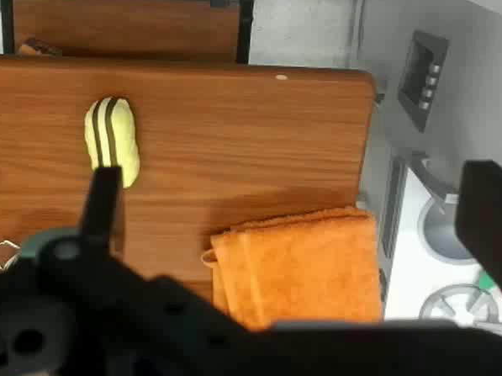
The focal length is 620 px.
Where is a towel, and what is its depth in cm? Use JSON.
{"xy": [302, 267], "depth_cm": 67.3}
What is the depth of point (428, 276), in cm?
108.6
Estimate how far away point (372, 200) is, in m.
1.147
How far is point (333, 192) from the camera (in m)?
0.666
